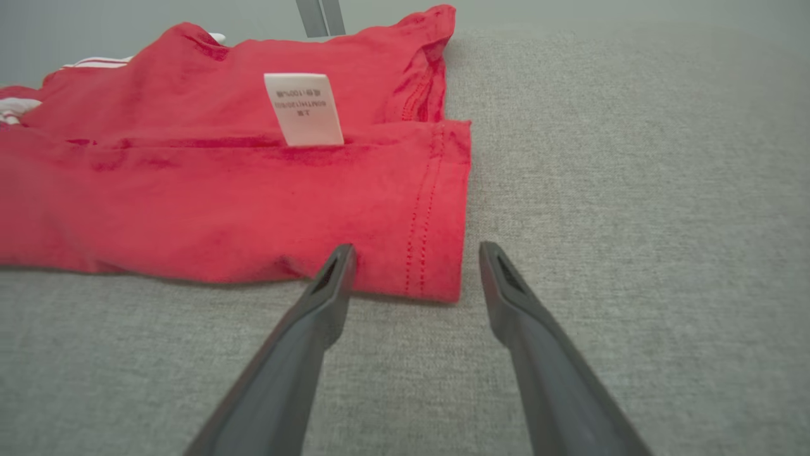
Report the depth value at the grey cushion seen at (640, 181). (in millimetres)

~141 mm

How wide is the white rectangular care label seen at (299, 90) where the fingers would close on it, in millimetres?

~26 mm

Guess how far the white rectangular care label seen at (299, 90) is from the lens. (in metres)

~0.124 m

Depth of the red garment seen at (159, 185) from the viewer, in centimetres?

~14.9 cm

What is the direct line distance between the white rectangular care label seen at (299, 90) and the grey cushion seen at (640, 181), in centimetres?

~15.4 cm

